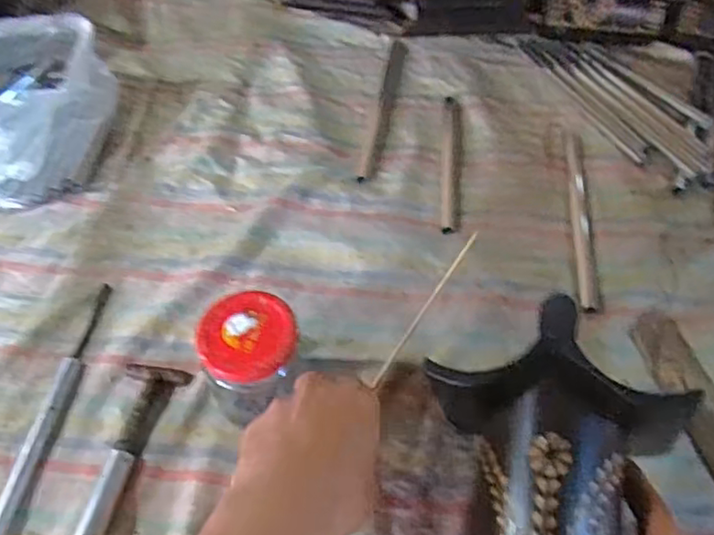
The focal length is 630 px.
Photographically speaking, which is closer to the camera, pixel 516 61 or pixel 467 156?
pixel 467 156

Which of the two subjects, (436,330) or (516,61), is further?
(516,61)

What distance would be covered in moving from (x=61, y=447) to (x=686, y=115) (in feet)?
2.050

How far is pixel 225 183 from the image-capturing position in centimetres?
59.7

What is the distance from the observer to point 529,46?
707mm

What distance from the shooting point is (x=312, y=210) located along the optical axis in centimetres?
56.7

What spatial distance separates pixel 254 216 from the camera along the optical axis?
56.7cm

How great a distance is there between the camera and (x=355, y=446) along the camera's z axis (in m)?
0.337

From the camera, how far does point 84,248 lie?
0.555 meters

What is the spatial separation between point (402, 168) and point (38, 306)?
345 mm

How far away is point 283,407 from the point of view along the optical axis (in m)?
0.361

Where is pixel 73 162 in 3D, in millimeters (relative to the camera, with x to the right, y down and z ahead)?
(-271, -100, 604)

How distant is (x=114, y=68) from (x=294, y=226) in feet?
1.021

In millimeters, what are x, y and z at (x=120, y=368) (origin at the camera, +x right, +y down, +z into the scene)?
(-181, 78, 483)

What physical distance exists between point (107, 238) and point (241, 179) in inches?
5.19

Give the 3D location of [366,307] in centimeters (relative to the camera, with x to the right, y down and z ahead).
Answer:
(0.8, 3.3, 52.1)

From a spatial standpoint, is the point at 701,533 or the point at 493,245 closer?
the point at 701,533

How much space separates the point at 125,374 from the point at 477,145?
38.9 centimetres

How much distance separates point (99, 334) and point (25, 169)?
0.591ft

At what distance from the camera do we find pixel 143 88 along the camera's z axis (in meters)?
0.682

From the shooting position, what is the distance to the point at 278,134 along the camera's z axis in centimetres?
63.4

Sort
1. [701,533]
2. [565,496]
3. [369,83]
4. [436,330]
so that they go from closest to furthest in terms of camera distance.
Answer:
[565,496]
[701,533]
[436,330]
[369,83]

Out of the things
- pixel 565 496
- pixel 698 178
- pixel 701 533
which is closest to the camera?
pixel 565 496
